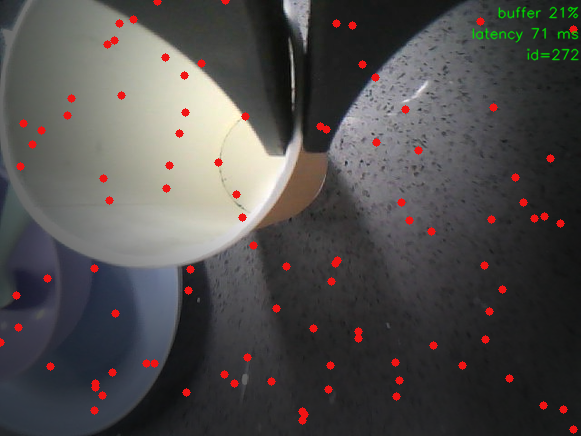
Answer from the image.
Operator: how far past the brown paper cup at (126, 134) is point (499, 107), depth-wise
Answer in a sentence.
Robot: The depth gap between the brown paper cup at (126, 134) and the farther point (499, 107) is 66 mm.
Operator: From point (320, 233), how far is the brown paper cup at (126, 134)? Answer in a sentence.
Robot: The distance of point (320, 233) from the brown paper cup at (126, 134) is about 127 mm.
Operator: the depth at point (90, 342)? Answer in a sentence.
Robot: From the viewpoint of this photo, point (90, 342) is 301 mm away.
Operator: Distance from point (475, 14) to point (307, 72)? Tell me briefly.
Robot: The distance of point (307, 72) from point (475, 14) is about 171 mm.
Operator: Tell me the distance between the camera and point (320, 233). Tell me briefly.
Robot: Point (320, 233) lies at roughly 258 mm from the camera.
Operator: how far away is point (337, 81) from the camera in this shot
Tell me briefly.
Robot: Point (337, 81) is at a depth of 82 mm.
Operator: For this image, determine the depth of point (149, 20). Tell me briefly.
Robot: The camera is separated from point (149, 20) by 63 mm.
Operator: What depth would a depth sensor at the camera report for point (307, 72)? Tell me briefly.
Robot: In camera coordinates, point (307, 72) has a depth of 96 mm.
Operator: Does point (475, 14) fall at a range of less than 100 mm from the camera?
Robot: no
